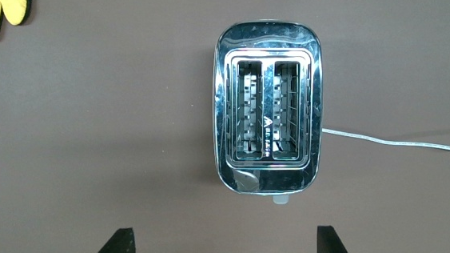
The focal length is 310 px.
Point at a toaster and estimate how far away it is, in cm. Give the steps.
Pixel: (267, 110)
Edge pixels: (267, 21), (267, 194)
Size in pixels = 194 - 21 = 173 px
Actual size: about 24.7 cm
Depth = focal length * actual size / size in pixels = 310 * 24.7 / 173 = 44.3 cm
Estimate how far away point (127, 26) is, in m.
0.606
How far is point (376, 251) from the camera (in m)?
0.649
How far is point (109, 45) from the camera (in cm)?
61.0
